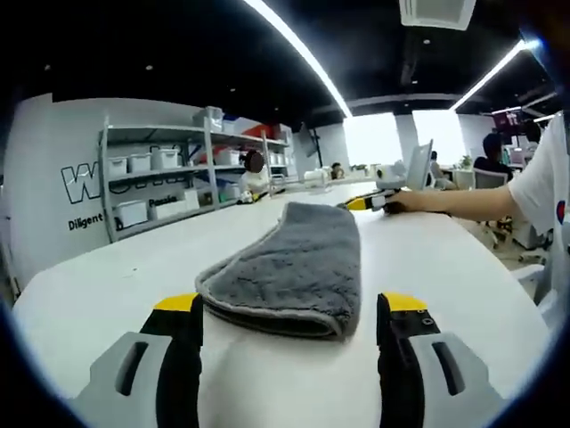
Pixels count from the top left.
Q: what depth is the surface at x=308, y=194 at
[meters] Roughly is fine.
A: 1.3
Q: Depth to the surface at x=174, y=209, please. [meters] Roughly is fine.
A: 2.1
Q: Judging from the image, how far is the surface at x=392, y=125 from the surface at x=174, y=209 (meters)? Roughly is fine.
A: 5.9
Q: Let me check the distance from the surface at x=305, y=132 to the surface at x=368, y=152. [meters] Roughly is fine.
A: 3.9
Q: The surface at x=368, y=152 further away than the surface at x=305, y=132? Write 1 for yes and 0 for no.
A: 1
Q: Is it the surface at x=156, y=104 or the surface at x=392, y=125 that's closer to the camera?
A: surface at x=156, y=104
